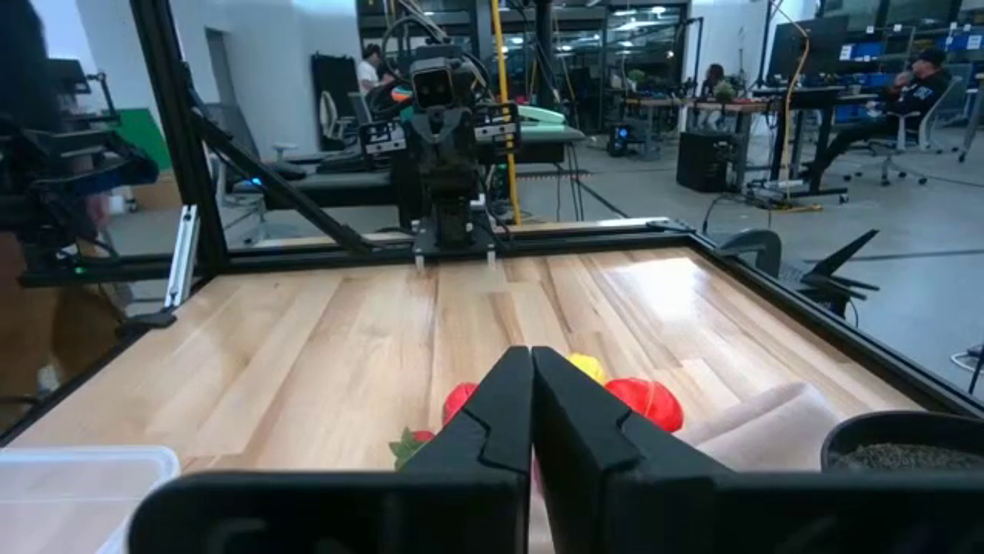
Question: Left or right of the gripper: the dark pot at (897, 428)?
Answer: right

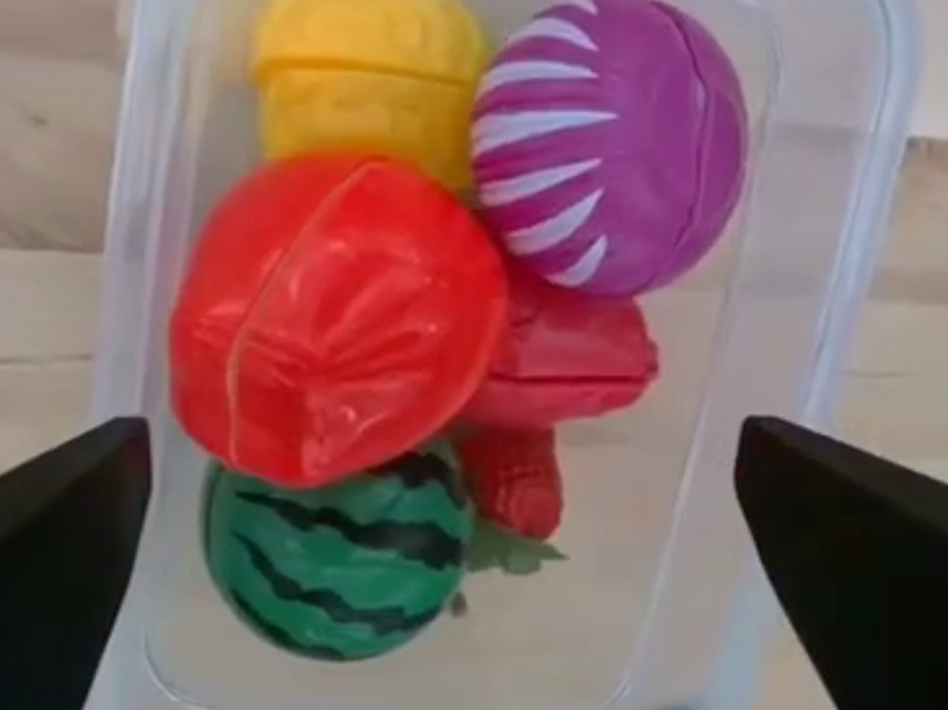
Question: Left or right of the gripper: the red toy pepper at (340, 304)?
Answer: left

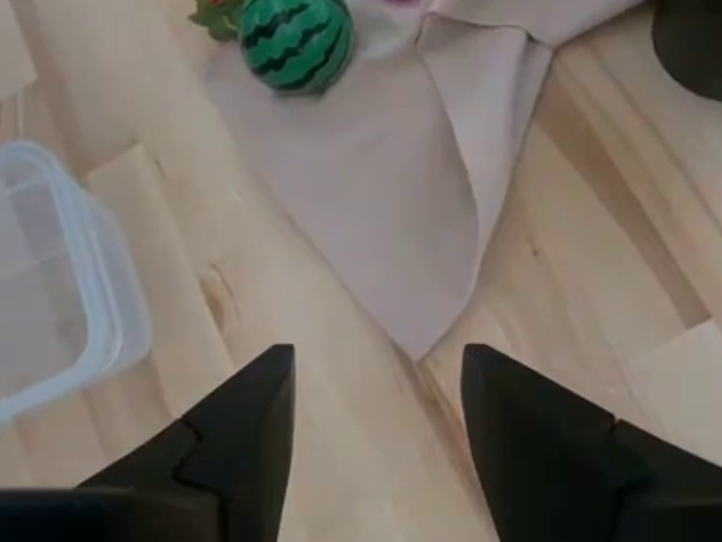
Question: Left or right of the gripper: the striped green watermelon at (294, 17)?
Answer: left

